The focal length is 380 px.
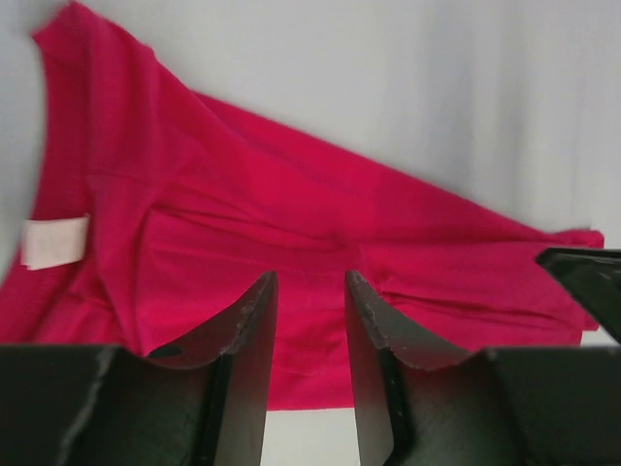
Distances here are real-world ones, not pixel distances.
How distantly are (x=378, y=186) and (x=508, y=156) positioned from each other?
18.1cm

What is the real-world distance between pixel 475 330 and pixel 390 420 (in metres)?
0.35

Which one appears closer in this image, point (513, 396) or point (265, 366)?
point (513, 396)

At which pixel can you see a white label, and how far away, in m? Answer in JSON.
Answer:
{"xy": [53, 241], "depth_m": 0.187}

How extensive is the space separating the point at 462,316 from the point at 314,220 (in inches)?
7.41

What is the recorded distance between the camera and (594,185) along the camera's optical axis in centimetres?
48.4

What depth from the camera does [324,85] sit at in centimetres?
26.7

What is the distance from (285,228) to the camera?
0.26 metres

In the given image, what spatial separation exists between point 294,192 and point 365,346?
0.18 m

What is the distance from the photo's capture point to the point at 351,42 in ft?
0.90

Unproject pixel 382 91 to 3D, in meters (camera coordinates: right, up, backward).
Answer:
(0.056, 0.111, -0.293)

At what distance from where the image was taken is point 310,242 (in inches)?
10.61

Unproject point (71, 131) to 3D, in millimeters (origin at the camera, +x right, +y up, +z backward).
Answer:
(-122, 53, -194)

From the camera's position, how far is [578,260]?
0.721 feet

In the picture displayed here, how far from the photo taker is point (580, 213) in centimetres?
47.5

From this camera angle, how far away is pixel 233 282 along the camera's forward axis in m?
0.24

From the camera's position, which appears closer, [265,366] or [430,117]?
[265,366]

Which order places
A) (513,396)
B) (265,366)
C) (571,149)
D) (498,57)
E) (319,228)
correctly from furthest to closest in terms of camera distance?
(571,149) > (498,57) > (319,228) > (265,366) > (513,396)
